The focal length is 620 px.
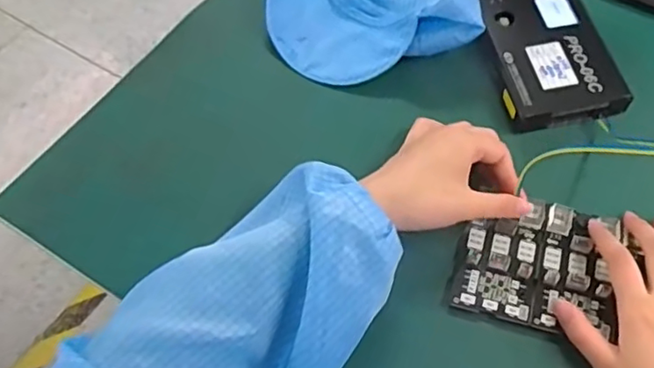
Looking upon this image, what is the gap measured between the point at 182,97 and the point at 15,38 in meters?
1.102

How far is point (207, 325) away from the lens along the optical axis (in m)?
0.382

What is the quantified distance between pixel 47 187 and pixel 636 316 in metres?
0.432

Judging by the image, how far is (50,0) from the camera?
1.556 m

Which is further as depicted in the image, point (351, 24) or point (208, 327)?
point (351, 24)

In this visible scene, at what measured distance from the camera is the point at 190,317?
1.258 ft

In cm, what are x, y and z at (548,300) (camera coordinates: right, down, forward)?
(15.6, 8.2, 42.1)

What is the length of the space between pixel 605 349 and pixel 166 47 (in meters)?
0.418

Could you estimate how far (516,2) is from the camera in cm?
53.1

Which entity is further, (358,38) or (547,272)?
(358,38)

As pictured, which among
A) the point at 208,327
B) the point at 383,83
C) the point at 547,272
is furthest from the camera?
the point at 383,83

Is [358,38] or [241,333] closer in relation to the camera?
[241,333]

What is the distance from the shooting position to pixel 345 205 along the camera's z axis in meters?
0.388

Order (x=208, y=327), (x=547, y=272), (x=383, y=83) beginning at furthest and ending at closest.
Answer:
(x=383, y=83)
(x=547, y=272)
(x=208, y=327)

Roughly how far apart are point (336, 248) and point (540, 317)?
0.508ft

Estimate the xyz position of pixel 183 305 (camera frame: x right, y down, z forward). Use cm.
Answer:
(-8.3, 7.2, 38.7)

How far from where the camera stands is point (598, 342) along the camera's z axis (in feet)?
1.275

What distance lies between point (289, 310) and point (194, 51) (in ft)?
0.873

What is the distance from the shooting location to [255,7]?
1.902ft

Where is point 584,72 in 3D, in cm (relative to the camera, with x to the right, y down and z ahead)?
(21.3, -9.2, 49.0)

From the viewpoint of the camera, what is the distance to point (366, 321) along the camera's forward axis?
39.3 cm

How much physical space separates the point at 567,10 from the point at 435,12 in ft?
0.436

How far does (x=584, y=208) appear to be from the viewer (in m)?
0.459
